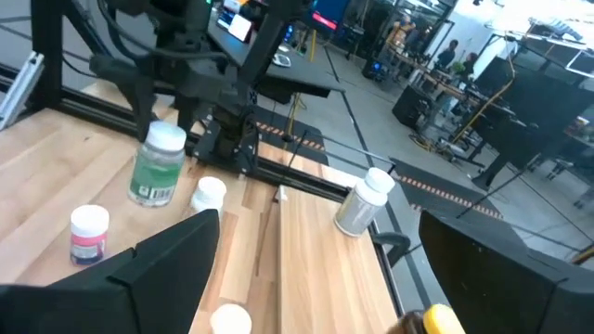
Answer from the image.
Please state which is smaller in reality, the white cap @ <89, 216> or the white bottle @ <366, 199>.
white cap
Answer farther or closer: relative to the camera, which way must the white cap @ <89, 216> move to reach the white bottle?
farther
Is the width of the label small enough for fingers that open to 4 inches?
Yes
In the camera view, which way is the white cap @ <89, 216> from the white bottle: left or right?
left
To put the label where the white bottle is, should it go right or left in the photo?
right
